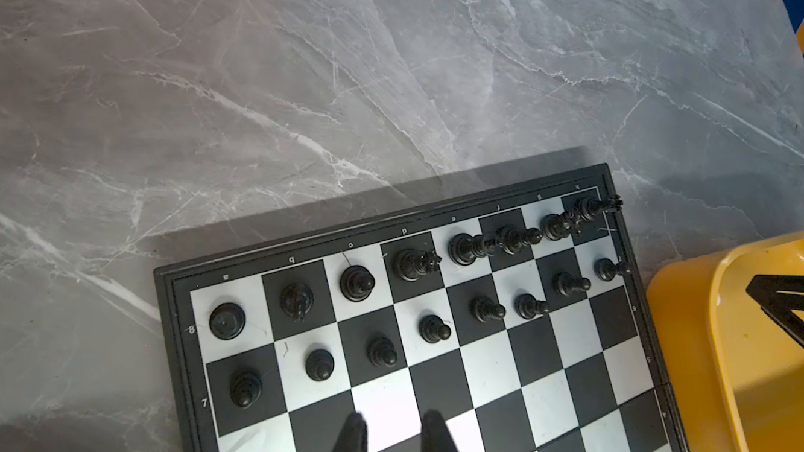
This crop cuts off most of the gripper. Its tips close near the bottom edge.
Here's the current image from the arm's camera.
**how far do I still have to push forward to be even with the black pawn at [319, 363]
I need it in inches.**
Around 3.7 inches forward.

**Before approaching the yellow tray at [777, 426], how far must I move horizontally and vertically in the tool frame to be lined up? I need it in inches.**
Shift 12.9 inches right and 8.8 inches down.

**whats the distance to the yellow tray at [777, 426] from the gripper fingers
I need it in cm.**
Something like 43.0 centimetres.

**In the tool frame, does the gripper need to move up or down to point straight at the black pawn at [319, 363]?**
Shift down.

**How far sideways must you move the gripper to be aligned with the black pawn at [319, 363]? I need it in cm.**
Something like 3.8 centimetres left.

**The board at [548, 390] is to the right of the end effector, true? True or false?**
True.

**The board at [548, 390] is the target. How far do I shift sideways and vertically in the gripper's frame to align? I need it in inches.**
It's 4.1 inches right and 5.4 inches down.

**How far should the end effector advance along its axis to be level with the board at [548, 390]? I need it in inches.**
It's 5.0 inches.

